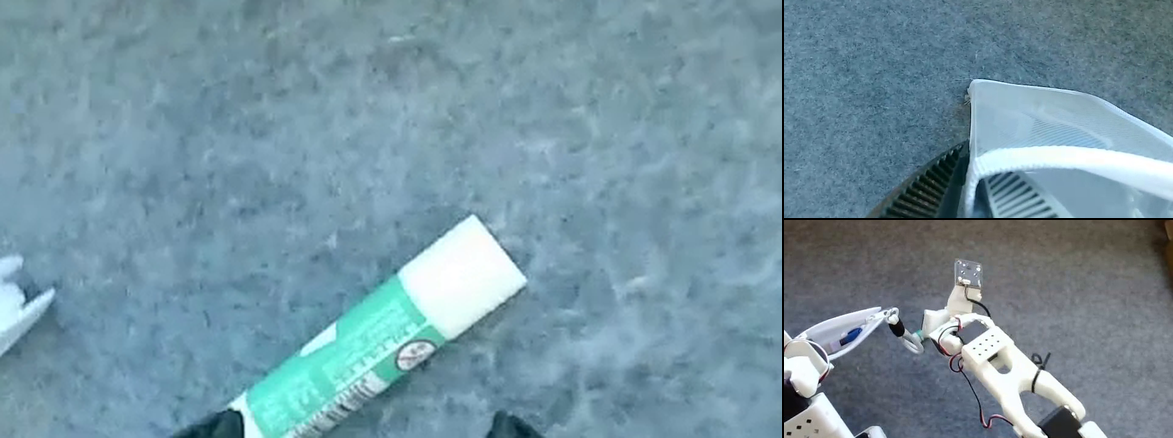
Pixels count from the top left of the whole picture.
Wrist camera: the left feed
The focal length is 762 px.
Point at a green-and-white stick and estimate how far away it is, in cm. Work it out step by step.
Position in the image: (377, 354)
Endpoints: (339, 316), (391, 385)
Span in the image = sqrt((391 - 339)^2 + (385 - 316)^2) = 86 px
True span ≈ 2.0 cm
Depth = focal length * true span / span in the image = 762 * 2.0 / 86 = 17.7 cm
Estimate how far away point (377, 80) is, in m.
0.202
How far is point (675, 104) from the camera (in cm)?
17.1
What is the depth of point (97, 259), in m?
0.230
